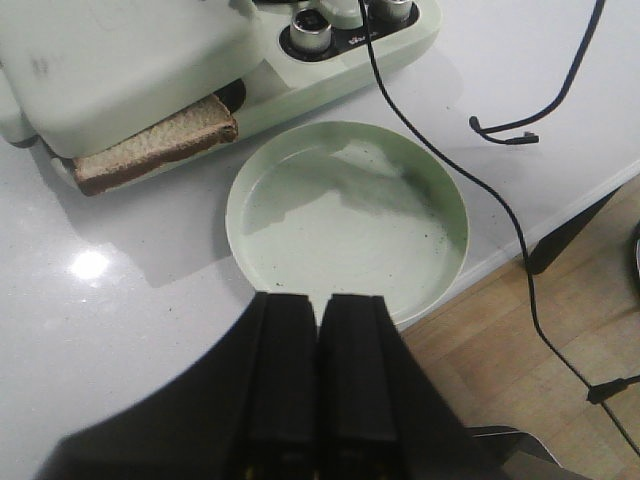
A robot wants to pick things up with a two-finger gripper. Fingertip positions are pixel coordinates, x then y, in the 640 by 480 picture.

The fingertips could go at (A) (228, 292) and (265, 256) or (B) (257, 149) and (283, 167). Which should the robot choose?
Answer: A

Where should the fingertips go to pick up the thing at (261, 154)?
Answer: [[426, 221], [486, 233]]

